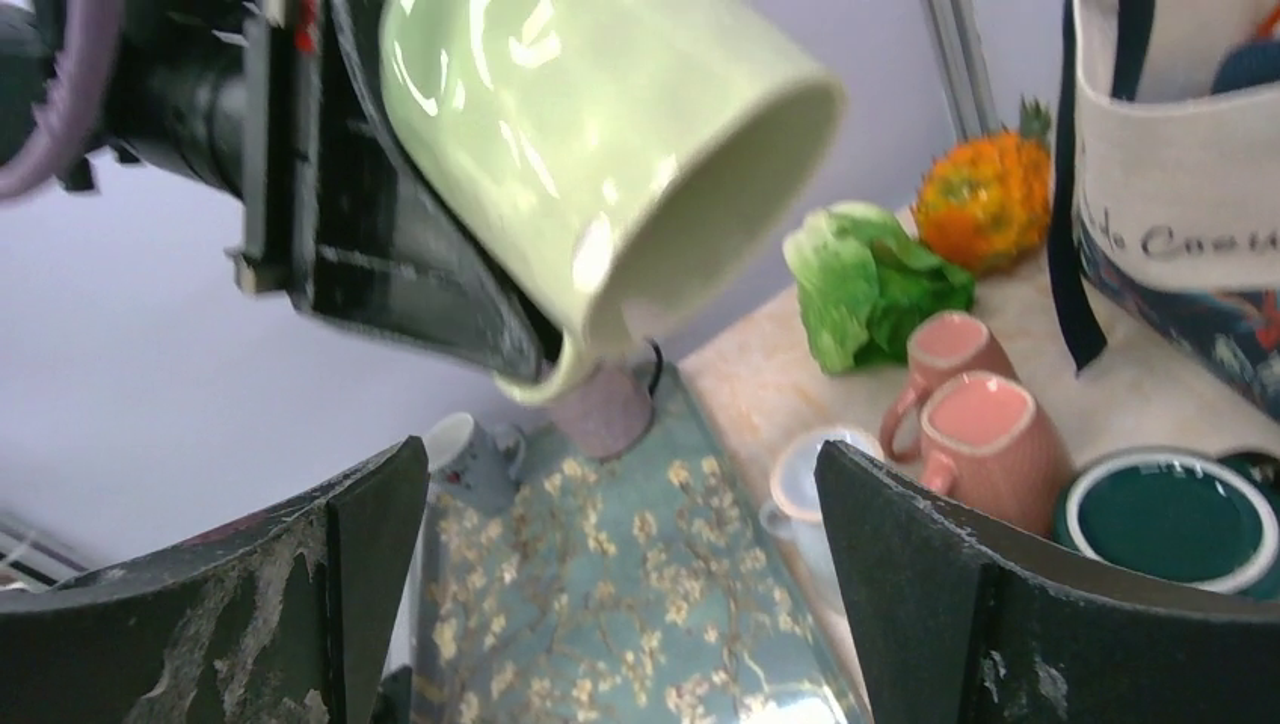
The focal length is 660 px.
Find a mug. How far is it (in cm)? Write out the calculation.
Pixel: (953, 346)
Endpoints: (881, 421), (990, 333)
Apparent size = √((990 − 881)² + (421 − 333)²) = 140 px
Real size ≈ 8.3 cm
Distance = focal length × real size / apparent size = 660 × 8.3 / 140 = 39.1 cm
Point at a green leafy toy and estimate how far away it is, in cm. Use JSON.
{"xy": [877, 282], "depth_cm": 47.6}
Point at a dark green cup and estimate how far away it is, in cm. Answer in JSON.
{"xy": [1166, 512], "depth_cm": 27.4}
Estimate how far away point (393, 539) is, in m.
0.13
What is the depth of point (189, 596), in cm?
6.9
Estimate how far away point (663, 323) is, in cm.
15.6
